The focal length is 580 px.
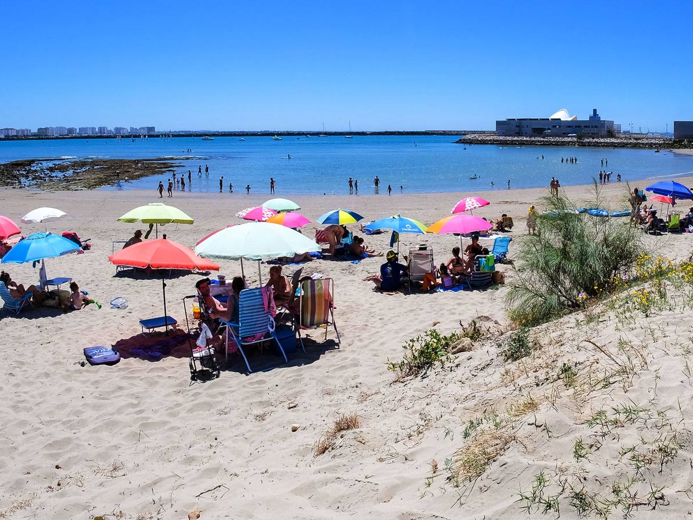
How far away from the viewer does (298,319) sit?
778 centimetres

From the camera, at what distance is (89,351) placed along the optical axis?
24.5ft

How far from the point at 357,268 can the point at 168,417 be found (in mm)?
7587

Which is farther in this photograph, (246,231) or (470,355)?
(246,231)

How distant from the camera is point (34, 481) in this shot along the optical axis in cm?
468

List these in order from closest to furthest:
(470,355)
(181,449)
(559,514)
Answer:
(559,514) < (181,449) < (470,355)

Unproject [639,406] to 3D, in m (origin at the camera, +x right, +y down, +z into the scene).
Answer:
(1.85, 0.93, 3.72)

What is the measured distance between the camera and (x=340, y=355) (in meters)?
7.37

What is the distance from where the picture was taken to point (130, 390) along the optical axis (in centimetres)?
645

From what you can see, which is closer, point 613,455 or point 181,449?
point 613,455

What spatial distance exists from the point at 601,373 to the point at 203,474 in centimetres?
308

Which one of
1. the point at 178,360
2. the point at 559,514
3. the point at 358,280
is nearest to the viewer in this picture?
the point at 559,514

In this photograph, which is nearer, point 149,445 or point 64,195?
point 149,445

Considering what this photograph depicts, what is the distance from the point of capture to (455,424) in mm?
4295

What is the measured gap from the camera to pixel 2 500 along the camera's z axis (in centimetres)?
444

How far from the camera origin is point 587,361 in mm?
4588

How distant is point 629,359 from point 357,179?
155 feet

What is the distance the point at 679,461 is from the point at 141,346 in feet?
21.6

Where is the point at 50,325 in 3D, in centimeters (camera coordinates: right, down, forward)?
(-457, 100, 896)

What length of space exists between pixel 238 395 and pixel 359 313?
11.2ft

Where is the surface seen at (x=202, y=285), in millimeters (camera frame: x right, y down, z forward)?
(-1837, 320, 7421)

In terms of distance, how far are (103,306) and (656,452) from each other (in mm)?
8891

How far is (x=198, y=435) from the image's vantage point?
5.30 meters
